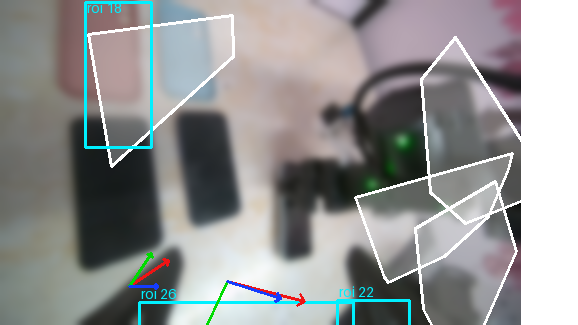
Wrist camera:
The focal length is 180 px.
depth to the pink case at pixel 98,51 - 22.1 centimetres.
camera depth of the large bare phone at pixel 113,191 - 19.4 centimetres.
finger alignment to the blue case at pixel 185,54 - Left 11.8 centimetres and up 9.2 centimetres.
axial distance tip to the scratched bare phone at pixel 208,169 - 15.8 centimetres.
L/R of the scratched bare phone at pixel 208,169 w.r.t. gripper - Left.
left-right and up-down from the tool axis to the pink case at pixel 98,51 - Left 19.8 centimetres and up 9.4 centimetres.
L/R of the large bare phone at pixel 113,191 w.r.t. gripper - Left.
